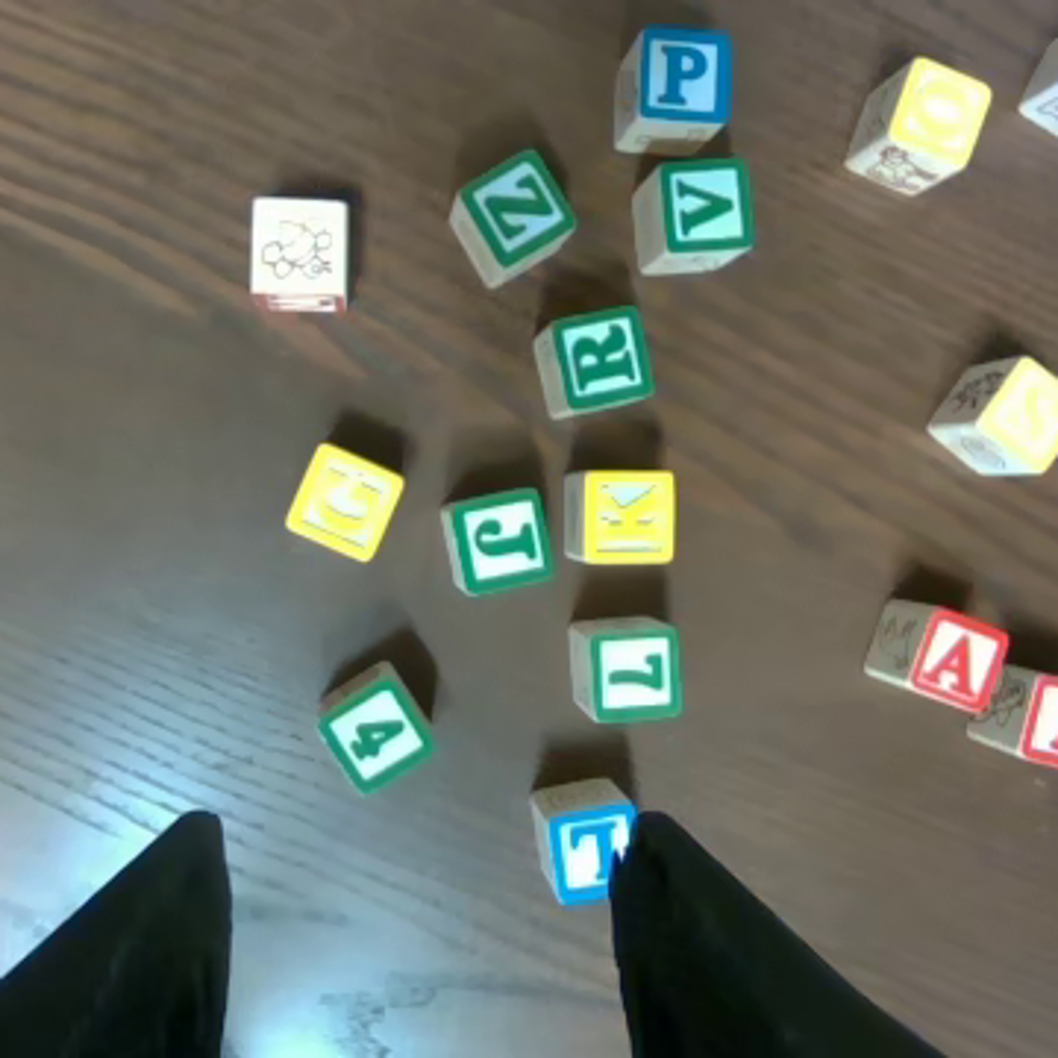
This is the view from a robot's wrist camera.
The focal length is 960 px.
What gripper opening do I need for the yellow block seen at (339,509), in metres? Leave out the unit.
0.031

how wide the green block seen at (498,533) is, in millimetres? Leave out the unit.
32

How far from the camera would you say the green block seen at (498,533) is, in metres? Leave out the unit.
0.310

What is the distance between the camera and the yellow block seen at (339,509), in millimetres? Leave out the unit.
306

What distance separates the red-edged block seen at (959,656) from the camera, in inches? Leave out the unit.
12.7

